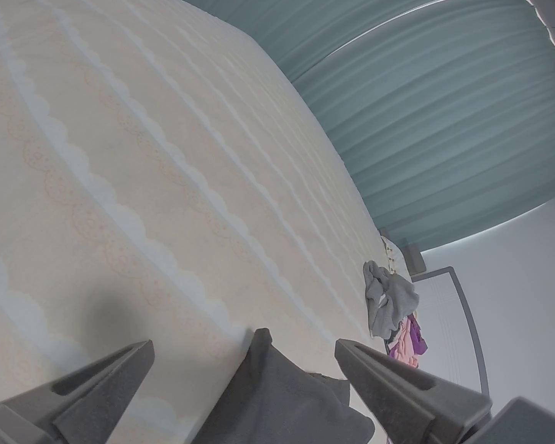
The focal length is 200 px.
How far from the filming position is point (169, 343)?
91 millimetres

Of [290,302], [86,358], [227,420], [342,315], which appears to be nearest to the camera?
[86,358]

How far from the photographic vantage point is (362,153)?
1404 millimetres

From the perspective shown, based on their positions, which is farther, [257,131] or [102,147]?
[257,131]

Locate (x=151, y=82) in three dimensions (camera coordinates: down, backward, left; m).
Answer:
(-0.155, -0.164, 0.125)

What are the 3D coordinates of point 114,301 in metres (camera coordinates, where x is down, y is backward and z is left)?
(0.040, -0.077, 0.085)

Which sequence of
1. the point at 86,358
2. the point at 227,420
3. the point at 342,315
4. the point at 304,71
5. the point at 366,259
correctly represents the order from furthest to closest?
the point at 304,71, the point at 366,259, the point at 342,315, the point at 227,420, the point at 86,358

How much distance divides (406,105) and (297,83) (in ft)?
2.432

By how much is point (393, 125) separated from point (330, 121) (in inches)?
17.14

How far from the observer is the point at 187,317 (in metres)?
0.108

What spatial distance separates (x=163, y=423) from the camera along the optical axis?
0.064 meters

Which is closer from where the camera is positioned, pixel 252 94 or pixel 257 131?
pixel 257 131

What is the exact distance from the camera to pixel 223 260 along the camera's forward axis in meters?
0.153

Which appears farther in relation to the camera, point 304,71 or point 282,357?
point 304,71

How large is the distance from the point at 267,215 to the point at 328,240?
0.184 metres

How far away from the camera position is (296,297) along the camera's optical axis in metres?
0.217

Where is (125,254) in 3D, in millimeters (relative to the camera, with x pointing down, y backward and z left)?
(16, -93, 87)

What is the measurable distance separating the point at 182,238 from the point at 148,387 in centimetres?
9.8

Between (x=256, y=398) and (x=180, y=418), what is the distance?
0.184 feet

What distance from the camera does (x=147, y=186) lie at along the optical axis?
0.402 ft

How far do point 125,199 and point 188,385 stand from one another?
4.89 inches

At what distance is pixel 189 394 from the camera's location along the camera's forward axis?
85mm

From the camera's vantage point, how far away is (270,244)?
214 mm
